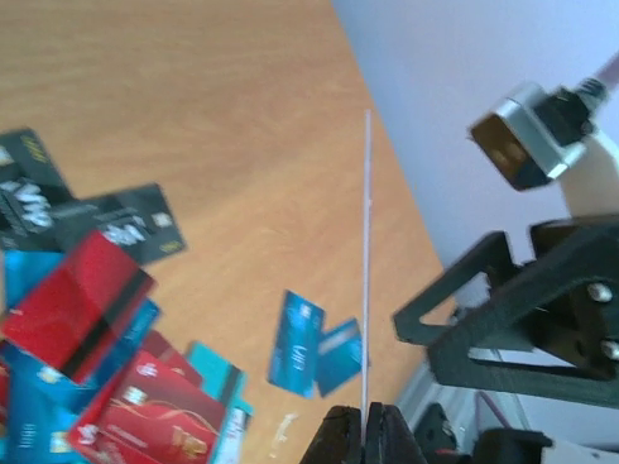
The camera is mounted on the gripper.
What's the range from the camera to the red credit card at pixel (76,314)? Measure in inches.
11.5
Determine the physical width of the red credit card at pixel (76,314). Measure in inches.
2.1
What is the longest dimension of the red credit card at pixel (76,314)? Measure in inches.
3.3
